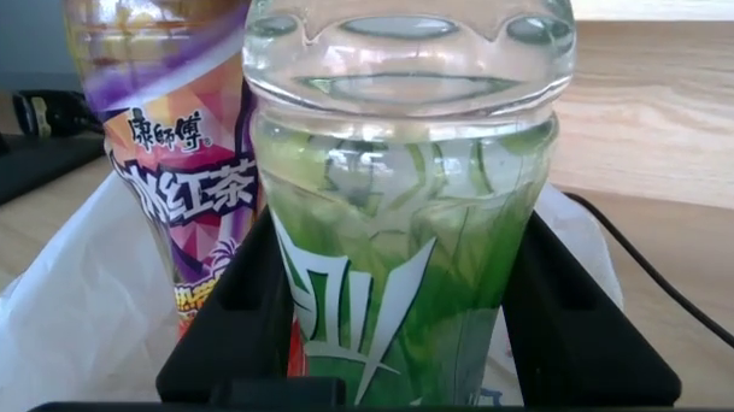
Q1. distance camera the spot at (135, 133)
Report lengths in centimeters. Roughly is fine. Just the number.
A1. 12

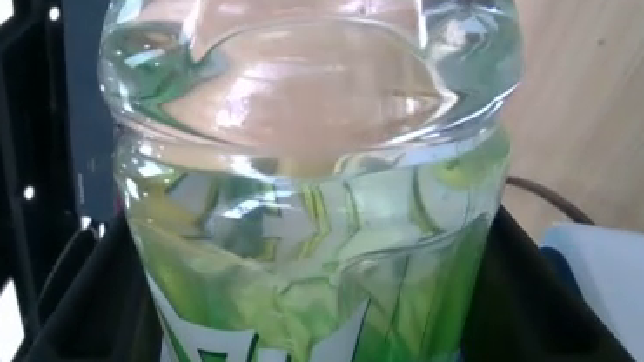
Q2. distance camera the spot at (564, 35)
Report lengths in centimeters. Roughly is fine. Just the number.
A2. 34

